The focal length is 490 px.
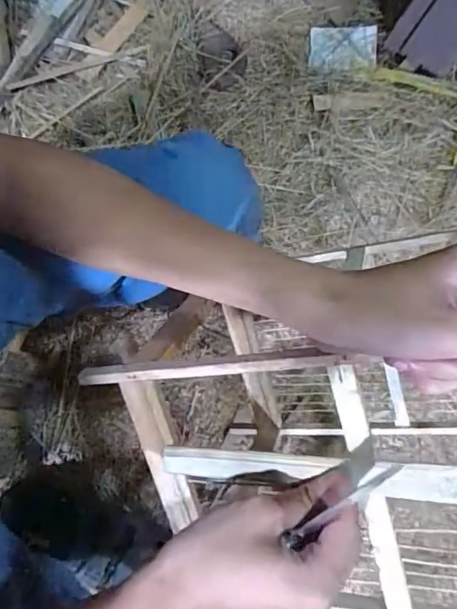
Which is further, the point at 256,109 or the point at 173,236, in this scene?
the point at 256,109

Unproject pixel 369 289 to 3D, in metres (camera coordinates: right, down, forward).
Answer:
(0.072, -0.009, 0.267)

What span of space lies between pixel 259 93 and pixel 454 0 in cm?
37.8

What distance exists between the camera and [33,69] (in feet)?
2.88

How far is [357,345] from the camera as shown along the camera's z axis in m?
0.27

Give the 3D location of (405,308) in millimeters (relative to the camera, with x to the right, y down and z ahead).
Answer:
(86, 0, 257)

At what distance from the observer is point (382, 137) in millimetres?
963

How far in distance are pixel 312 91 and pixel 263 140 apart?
146mm

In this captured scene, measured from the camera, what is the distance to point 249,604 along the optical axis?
29.7cm

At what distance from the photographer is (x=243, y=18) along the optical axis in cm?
99.9

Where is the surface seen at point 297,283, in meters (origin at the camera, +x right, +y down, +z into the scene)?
(0.037, -0.013, 0.280)

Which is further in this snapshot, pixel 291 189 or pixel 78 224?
pixel 291 189

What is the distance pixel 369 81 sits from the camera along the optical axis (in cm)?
98.9

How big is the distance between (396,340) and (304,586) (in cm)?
14.6

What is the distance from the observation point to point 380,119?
3.195 feet

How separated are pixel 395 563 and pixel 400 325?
0.636ft

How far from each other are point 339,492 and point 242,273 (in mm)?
145

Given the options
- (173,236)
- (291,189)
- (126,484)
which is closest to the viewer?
(173,236)

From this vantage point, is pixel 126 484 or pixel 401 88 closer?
pixel 126 484

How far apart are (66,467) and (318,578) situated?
583mm

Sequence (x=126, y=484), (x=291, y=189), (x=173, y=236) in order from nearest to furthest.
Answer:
(x=173, y=236) < (x=126, y=484) < (x=291, y=189)

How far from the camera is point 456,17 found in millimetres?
925

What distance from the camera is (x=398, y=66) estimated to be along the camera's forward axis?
991 millimetres
